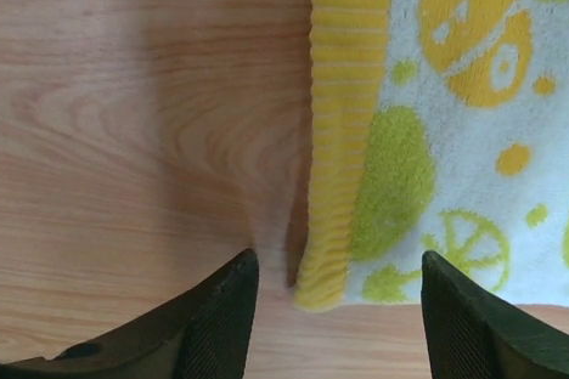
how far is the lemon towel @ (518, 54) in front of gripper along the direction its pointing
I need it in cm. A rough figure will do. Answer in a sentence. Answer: Ignoring sideways offset, the lemon towel @ (518, 54) is ahead of the fingertips along the gripper's axis by 3 centimetres.
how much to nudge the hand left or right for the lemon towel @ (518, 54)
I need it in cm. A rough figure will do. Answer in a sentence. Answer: The lateral move that lines the hand up with the lemon towel @ (518, 54) is 5 centimetres right.
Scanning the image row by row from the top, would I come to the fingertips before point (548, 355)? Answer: Yes.
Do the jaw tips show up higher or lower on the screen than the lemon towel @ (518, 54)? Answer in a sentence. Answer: In the camera image, the jaw tips appear lower than the lemon towel @ (518, 54).
